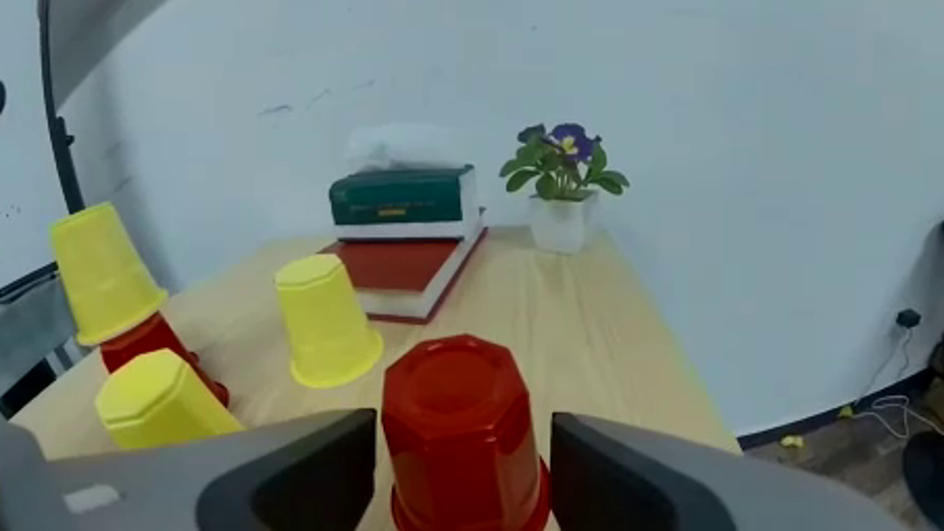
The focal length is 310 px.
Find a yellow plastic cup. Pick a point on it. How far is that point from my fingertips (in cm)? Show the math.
Where the fingertips would meet: pixel (443, 407), depth ≈ 10.7 cm
Yellow plastic cup: pixel (334, 344), depth ≈ 19.8 cm
Forward = object depth - fingertip depth = 19.8 - 10.7 = 9.1 cm
Right of the fingertips ≈ -7.9 cm
Down from the fingertips ≈ 0.4 cm
Total distance = √(forward² + right² + down²) = √(9.1² + (-7.9)² + 0.4²) = 12.1 cm
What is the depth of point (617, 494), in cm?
6.5
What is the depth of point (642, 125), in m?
0.419
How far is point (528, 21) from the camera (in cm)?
38.6
